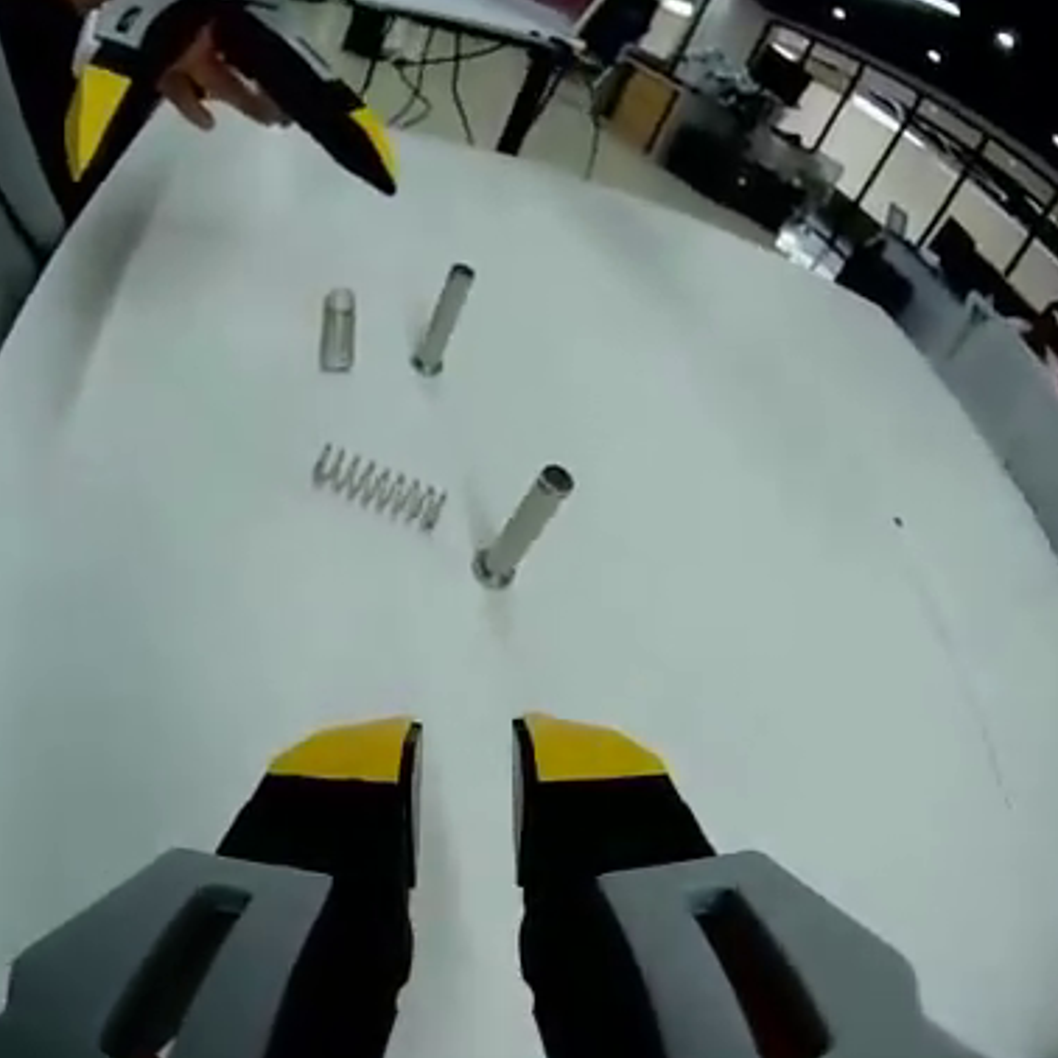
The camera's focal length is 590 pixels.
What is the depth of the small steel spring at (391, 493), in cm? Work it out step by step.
Physical size ≈ 5.3 cm
Opposite edges: (316, 462), (437, 513)
Size in pixels = sqrt((437 - 316)^2 + (513 - 462)^2) = 131 px
Distance from the camera = focal length * physical size / size in pixels = 590 * 5.3 / 131 = 23.9 cm
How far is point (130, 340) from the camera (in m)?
0.24
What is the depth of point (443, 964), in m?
0.12
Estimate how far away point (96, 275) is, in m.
0.27
